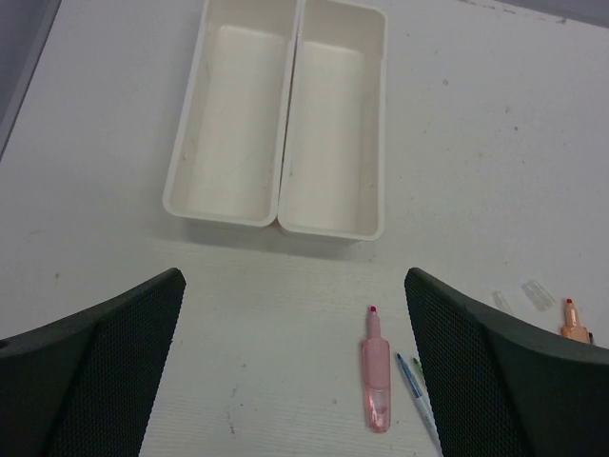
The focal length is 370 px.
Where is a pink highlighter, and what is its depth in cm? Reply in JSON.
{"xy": [375, 347], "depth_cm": 35.9}
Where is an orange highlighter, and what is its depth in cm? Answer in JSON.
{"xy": [572, 330], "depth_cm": 40.9}
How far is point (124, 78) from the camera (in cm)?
40.3
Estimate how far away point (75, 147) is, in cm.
37.5
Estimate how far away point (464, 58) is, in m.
0.49
